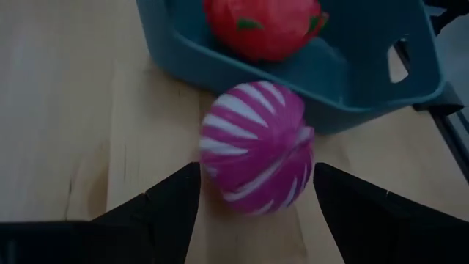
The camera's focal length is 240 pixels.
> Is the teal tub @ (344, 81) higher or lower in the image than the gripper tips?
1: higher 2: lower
1
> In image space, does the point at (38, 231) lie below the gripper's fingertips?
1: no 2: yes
2
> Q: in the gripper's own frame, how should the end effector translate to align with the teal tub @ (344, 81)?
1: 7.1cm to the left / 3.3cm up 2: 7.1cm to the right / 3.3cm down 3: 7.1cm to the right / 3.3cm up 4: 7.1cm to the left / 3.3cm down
3
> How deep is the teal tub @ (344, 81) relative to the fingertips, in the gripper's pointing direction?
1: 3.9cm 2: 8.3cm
2
